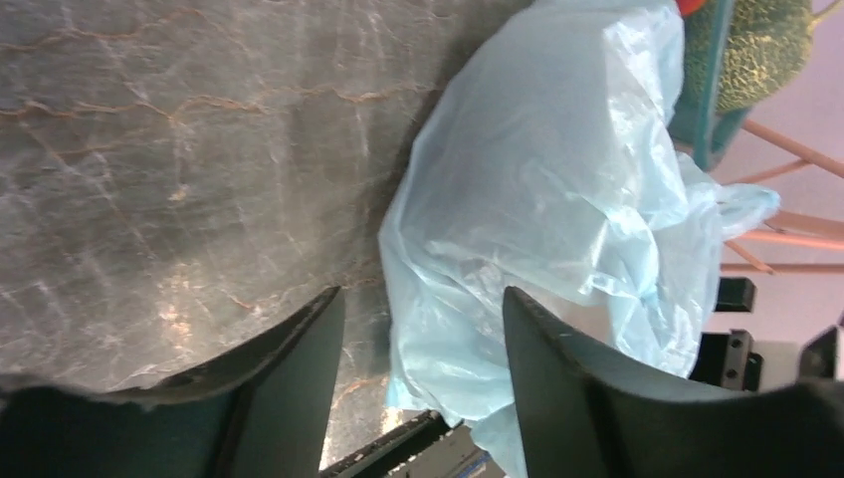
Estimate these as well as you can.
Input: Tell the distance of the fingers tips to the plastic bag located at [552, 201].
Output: About 6.3 cm
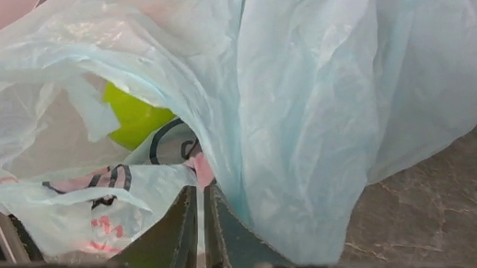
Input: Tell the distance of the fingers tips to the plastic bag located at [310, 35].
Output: About 6.9 cm
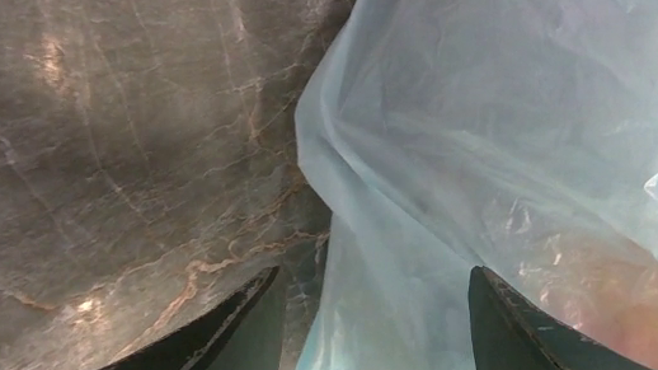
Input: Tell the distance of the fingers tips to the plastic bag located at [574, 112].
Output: About 6.8 cm
